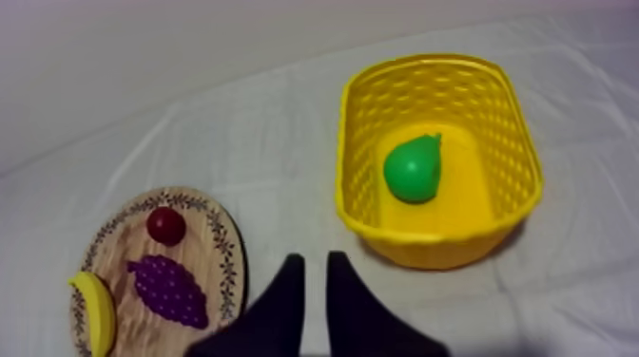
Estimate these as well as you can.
In this image, the depth of the yellow lattice basket at pixel x=363, y=107 is roughly forty-two centimetres.
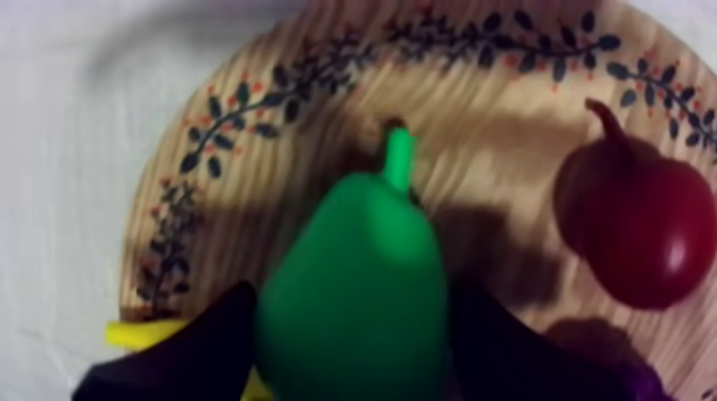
In this image, the depth of the banana at pixel x=132, y=334 is roughly fourteen centimetres.
